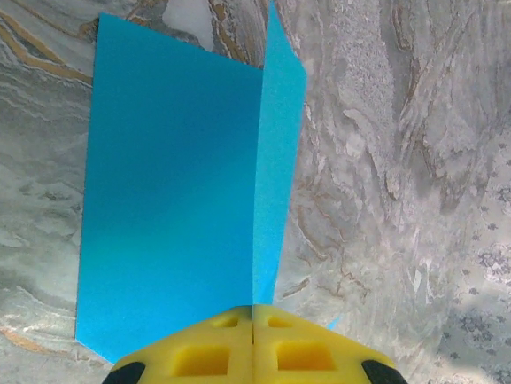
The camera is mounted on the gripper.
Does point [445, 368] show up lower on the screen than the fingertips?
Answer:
yes
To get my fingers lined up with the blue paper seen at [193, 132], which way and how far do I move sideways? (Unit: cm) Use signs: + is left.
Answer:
+1.9
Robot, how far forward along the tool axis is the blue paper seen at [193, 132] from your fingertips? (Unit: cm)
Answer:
4.6
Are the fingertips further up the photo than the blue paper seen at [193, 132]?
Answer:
no
